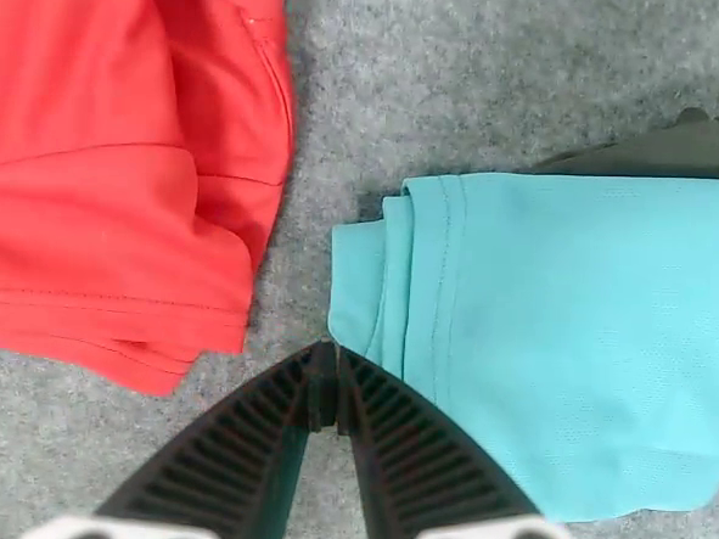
Input: How far back from the lens is the teal knit shirt located at (x=555, y=331) (mm)? Leave out the unit.
Output: 207
Input: Report the depth value at pixel (x=274, y=267). Measure in mm. Leave out the unit.
Output: 230
Input: Does the gap between the lens and pixel (x=21, y=169) exceed 500 millimetres? Answer yes or no.
Output: no
Input: Depth reading at the dark garment located at (x=689, y=142) (mm)? Leave out the unit.
Output: 193
